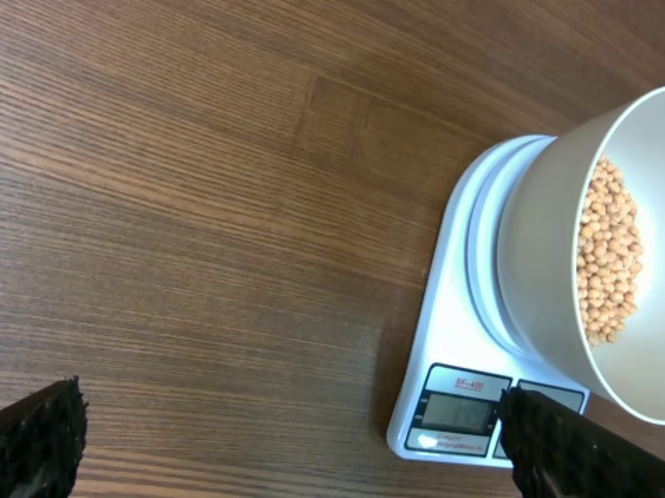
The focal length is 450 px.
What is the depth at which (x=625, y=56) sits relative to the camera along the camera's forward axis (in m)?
0.37

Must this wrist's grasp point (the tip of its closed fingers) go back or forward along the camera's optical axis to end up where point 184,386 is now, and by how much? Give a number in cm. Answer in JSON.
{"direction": "forward", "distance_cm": 12.9}

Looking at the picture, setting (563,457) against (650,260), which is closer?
(563,457)

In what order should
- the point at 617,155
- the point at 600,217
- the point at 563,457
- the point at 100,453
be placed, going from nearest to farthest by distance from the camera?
the point at 563,457 < the point at 100,453 < the point at 600,217 < the point at 617,155

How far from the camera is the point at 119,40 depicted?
0.680ft

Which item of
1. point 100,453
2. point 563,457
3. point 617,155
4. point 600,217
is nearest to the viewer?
point 563,457

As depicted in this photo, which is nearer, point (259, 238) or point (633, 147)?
point (259, 238)

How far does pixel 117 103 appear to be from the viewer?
0.21m

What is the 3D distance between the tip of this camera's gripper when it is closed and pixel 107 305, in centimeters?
15.1

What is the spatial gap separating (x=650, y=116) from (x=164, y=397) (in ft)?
0.97

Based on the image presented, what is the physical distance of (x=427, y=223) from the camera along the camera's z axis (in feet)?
0.94

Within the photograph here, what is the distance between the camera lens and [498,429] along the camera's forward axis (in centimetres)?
29.4

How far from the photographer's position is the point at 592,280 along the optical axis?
0.859 ft

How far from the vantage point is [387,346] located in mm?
276

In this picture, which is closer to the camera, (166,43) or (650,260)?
(166,43)

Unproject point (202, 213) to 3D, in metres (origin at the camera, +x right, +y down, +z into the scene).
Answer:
(-0.067, -0.018, 0.226)

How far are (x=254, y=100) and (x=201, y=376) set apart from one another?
14.8 cm

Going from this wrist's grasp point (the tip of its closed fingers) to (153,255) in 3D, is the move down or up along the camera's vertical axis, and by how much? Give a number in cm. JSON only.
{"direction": "up", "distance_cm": 3.1}

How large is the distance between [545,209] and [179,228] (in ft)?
0.57

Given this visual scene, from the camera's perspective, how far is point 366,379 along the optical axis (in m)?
0.27

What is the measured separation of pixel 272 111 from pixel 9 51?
0.12 m

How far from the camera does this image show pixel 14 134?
0.19 metres

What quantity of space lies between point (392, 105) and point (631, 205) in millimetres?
167

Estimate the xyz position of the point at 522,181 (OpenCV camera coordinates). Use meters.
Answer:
(0.099, -0.035, 0.241)

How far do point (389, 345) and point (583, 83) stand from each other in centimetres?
25.0

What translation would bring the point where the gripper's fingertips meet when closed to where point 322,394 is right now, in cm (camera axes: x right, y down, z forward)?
(0.0, 5.0, 16.3)

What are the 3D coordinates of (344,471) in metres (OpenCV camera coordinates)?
(0.006, 0.132, 0.265)
